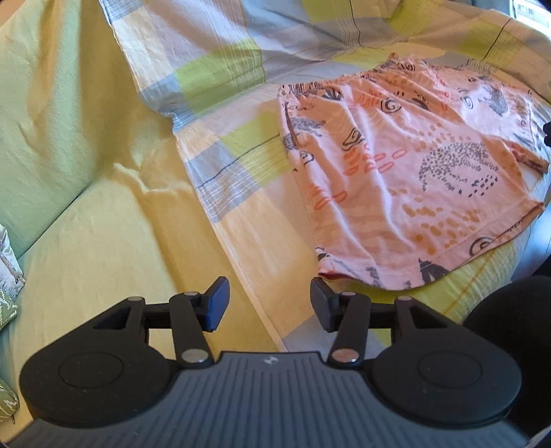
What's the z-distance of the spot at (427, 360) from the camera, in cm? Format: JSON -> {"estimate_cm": 5.1}
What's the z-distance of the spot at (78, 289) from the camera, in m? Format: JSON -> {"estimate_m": 0.267}
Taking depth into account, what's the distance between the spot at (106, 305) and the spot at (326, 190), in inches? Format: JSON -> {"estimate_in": 10.9}
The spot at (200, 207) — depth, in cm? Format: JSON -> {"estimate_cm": 29.7}
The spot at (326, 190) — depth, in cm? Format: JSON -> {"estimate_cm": 25.0}
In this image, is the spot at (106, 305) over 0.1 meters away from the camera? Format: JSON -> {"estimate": true}
